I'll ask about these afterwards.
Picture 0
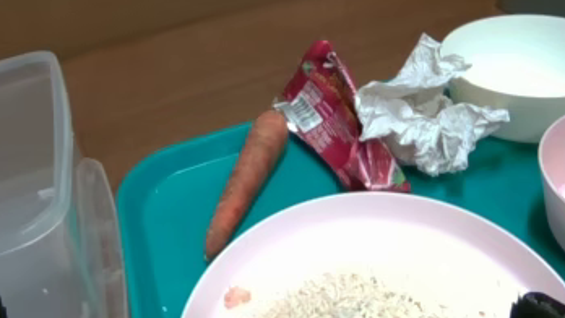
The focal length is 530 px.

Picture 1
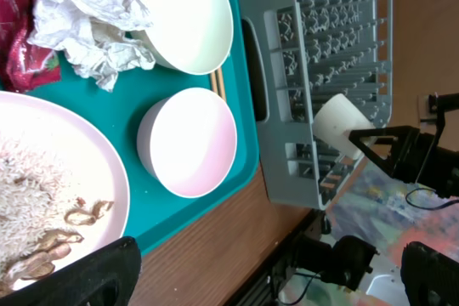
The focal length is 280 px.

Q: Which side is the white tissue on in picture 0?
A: Right
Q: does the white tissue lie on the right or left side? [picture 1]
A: Left
